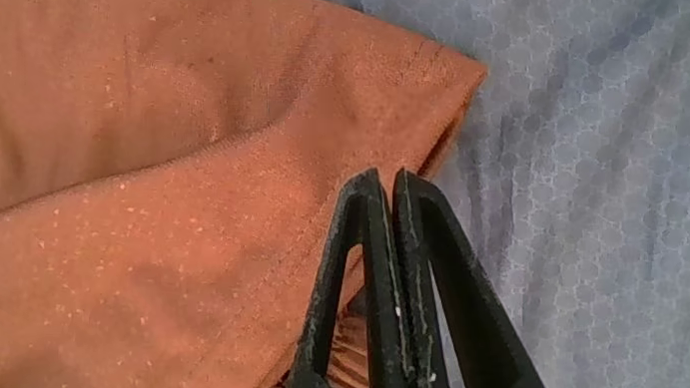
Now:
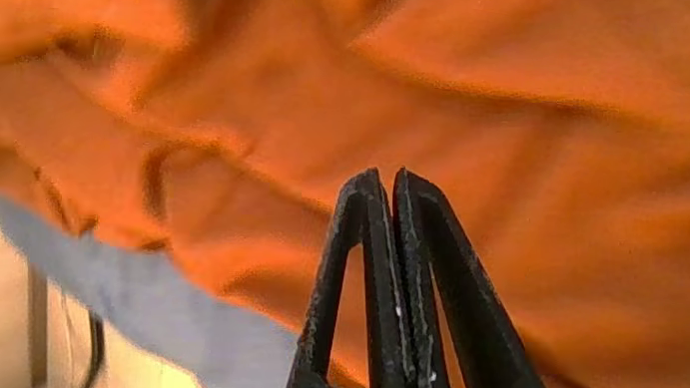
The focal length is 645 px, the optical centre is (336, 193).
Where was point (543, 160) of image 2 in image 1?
[62, 142]
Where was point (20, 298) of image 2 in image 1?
out of view
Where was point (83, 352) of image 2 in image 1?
out of view
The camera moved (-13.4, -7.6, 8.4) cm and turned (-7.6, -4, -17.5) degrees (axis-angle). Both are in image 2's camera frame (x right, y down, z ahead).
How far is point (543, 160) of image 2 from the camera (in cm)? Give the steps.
In image 1: (62, 142)
Lens distortion: small
Corrected for the turn = (62, 142) rotated by (7.6, 4, 17.5) degrees = (147, -16)
Disparity in x = 147 - 543 = -396 px
Pixels from centre = 147 - 336 = -189 px
Depth = (focal length * move right - pixels from centre * move ahead) / disparity = (645 * (-13.4) - (-189) * 8.4) / (-396) = (-8643 - (-1587.6)) / (-396) = -7055.4 / (-396) = 17.8 cm
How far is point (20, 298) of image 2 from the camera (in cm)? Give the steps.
In image 1: out of view, so can't triangulate
Estimated depth ≈ 150.7 cm
